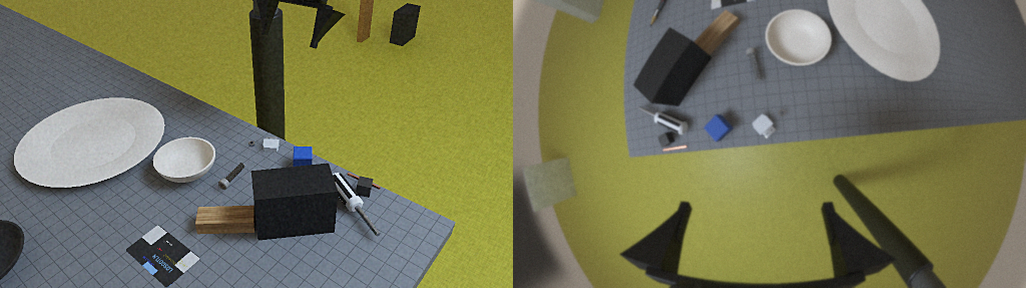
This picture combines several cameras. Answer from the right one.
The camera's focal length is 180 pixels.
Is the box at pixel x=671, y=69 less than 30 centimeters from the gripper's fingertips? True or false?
true
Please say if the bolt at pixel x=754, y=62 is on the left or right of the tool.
left
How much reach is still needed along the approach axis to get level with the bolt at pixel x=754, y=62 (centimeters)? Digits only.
21
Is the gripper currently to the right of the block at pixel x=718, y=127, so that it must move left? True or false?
true
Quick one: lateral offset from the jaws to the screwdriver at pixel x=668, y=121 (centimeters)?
left: 15
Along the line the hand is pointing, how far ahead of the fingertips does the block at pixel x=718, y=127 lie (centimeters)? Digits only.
15
